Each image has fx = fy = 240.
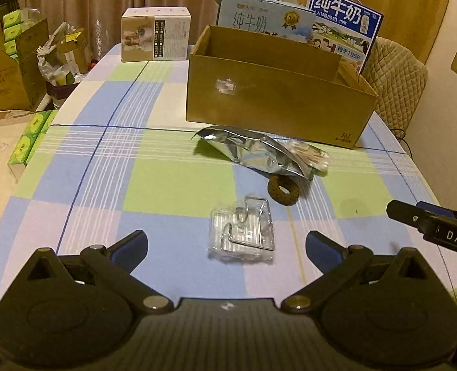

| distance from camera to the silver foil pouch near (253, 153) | 341 mm |
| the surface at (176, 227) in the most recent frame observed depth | 280 mm |
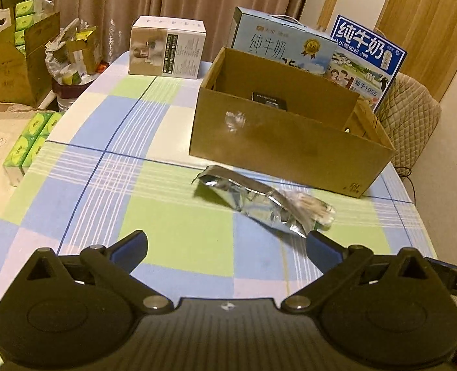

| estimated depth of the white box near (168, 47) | 496 mm |
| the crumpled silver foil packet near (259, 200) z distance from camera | 318 mm |
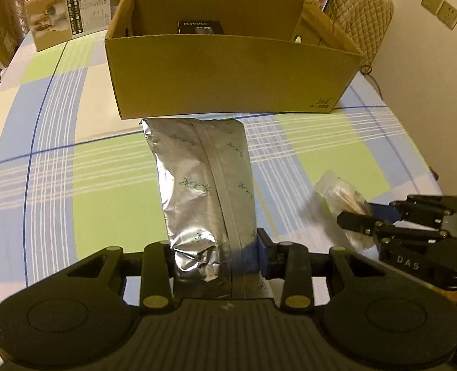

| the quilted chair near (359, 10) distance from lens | 591 mm |
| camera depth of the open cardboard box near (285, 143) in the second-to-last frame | 351 mm |
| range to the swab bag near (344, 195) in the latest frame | 221 mm |
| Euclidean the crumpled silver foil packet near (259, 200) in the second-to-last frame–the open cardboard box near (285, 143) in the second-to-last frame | 99 mm |
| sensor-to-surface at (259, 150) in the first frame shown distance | 334 mm |
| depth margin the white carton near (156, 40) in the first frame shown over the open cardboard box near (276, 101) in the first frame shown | 146 mm |
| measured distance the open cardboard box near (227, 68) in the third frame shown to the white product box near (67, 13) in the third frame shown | 378 mm |
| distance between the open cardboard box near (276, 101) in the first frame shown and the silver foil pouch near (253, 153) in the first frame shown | 105 mm |
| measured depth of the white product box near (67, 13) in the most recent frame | 304 mm |
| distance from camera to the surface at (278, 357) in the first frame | 42 mm |
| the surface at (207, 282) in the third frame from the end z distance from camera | 242 mm |
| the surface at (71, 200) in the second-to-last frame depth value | 285 mm |
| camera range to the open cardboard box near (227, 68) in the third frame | 255 mm |
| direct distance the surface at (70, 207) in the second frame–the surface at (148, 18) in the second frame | 514 mm |
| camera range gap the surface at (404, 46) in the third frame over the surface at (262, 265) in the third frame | 544 mm |
